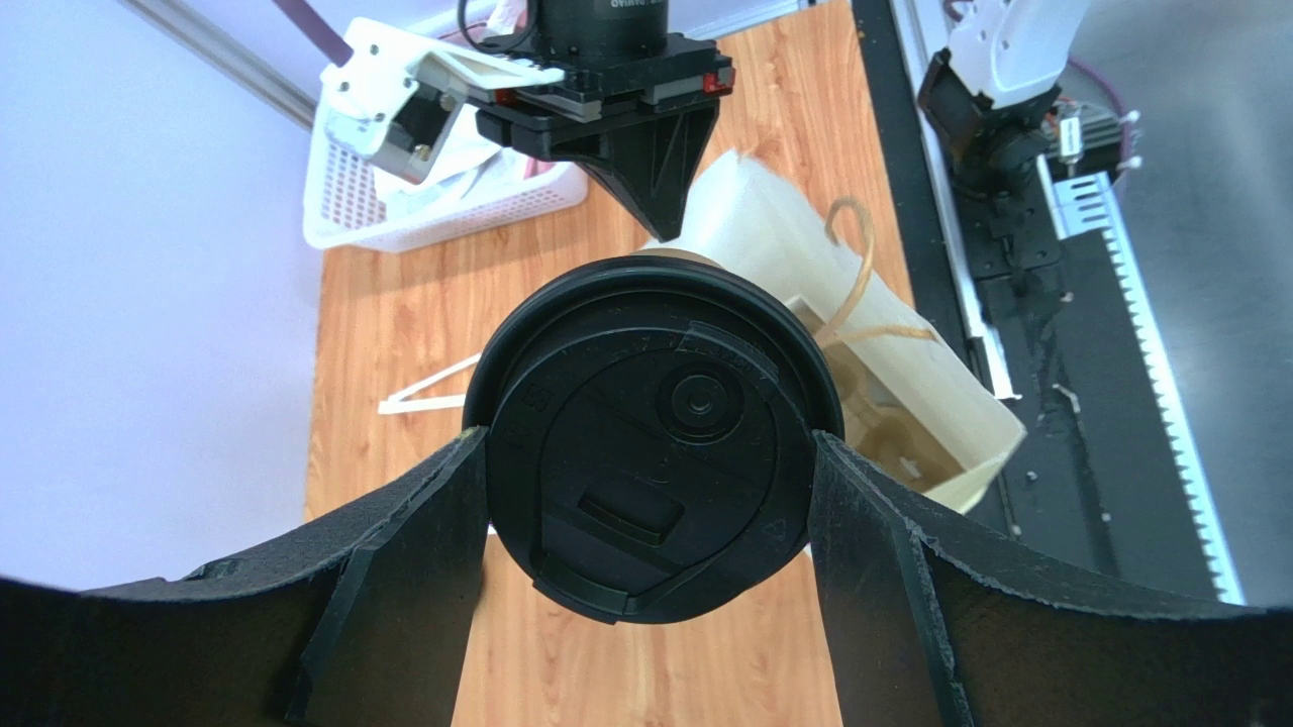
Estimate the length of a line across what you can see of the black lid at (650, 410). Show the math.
Real size ≈ 8.2 cm
Edge pixels: (608, 261), (708, 611)
Size in the image = √((708 − 608)² + (611 − 261)²) = 364 px
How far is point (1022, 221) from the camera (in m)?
0.553
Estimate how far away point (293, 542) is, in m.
0.084
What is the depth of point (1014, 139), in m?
0.479
